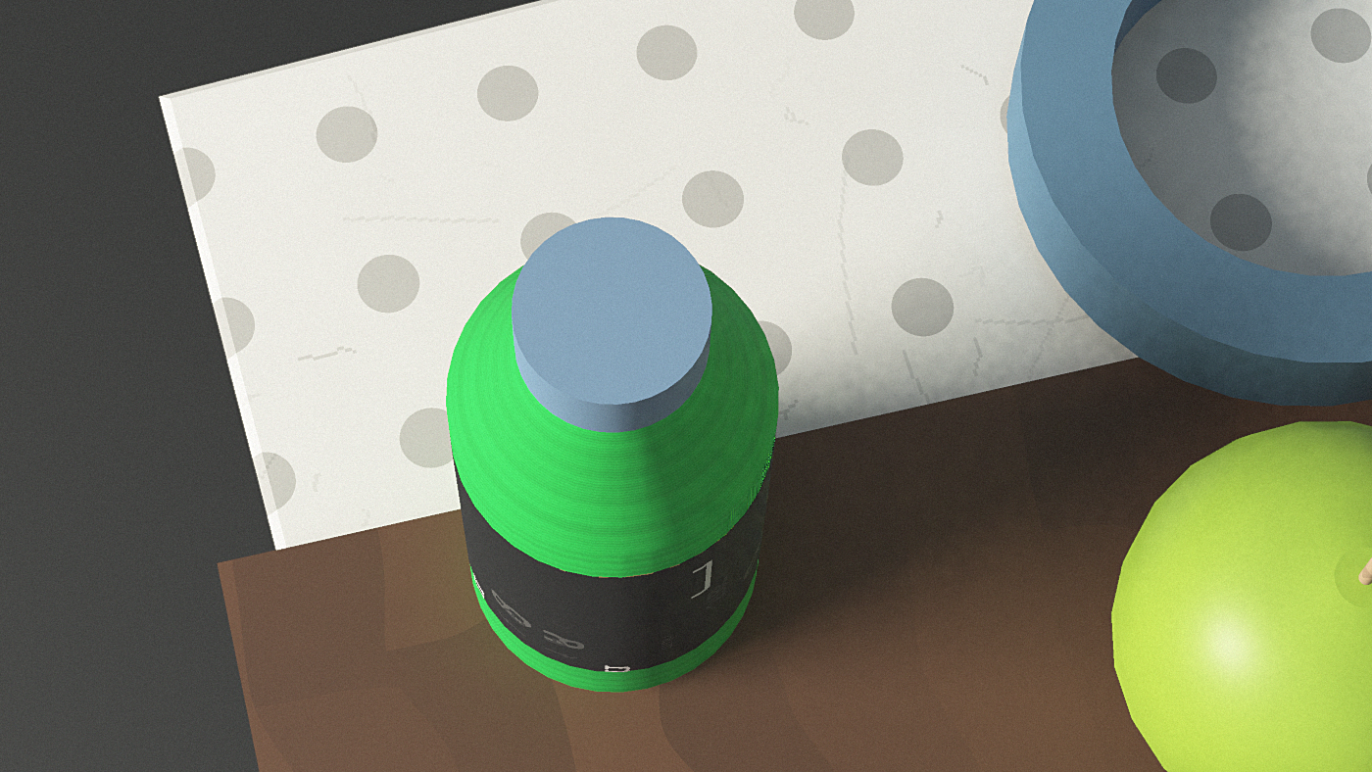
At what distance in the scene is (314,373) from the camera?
62.6cm

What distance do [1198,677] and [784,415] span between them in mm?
109

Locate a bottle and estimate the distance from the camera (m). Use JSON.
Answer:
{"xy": [612, 456], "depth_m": 0.506}

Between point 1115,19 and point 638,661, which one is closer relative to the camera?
point 638,661

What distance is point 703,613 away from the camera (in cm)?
57.1

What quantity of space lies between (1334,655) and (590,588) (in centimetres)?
12.2

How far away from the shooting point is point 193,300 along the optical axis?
1275 mm

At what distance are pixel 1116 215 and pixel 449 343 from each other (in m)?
0.128

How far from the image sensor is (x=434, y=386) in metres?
0.625

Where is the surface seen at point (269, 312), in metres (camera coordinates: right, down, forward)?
(-0.079, -0.014, 0.630)

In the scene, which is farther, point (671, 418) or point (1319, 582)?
point (1319, 582)

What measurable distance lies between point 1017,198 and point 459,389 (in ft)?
0.507

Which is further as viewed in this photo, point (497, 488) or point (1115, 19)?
point (1115, 19)

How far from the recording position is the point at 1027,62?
62.1 centimetres

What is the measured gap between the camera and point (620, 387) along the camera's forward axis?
48.9 centimetres

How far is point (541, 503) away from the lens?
516 mm

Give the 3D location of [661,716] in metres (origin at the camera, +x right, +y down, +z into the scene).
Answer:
(-0.004, 0.060, 0.602)

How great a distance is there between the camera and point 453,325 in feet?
2.066
